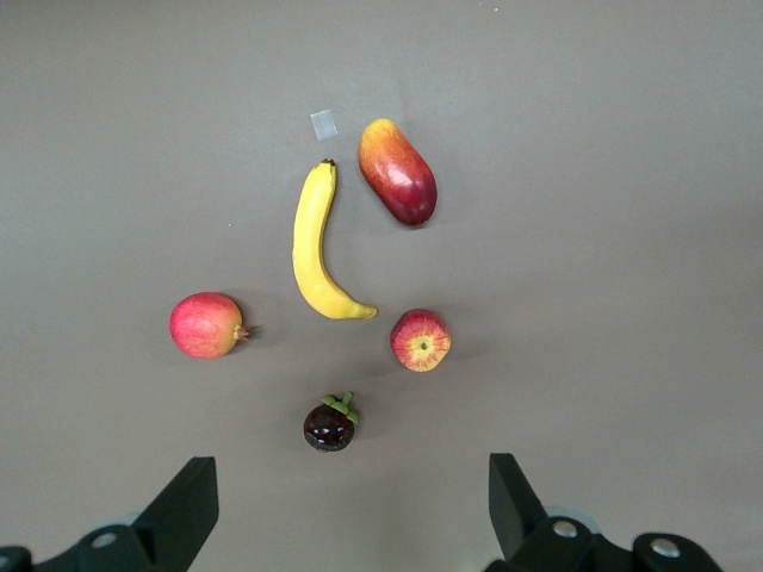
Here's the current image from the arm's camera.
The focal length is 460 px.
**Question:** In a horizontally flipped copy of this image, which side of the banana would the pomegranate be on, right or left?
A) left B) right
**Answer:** B)

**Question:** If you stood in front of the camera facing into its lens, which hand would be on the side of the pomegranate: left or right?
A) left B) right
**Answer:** B)

